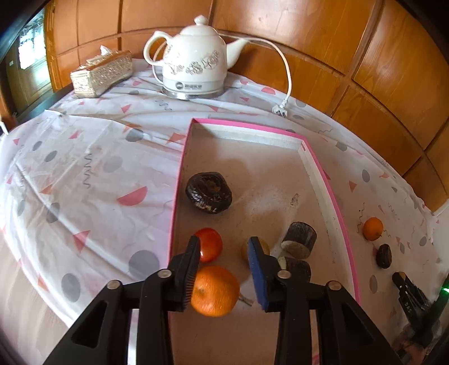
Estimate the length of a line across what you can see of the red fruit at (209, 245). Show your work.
True span ≈ 3.0 cm
Opposite edges: (206, 227), (213, 261)
Apparent span = √((213 − 206)² + (261 − 227)²) = 35 px
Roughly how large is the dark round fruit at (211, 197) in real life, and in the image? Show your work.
True span ≈ 4.4 cm
Opposite edges: (198, 173), (219, 212)
Apparent span = √((219 − 198)² + (212 − 173)²) = 44 px
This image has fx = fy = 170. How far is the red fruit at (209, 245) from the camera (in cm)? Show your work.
Distance from the camera = focal length × true span ÷ apparent span = 170 × 3.0 ÷ 35 = 14.6 cm
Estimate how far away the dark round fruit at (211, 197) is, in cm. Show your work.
Distance from the camera = focal length × true span ÷ apparent span = 170 × 4.4 ÷ 44 = 17.0 cm
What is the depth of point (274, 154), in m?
0.253
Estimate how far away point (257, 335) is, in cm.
11.5
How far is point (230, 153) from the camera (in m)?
0.236
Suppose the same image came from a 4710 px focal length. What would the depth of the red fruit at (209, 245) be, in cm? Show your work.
Distance from the camera = focal length × true span ÷ apparent span = 4710 × 3.0 ÷ 35 = 403.7 cm
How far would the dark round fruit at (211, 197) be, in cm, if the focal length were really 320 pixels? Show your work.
Distance from the camera = focal length × true span ÷ apparent span = 320 × 4.4 ÷ 44 = 32.0 cm
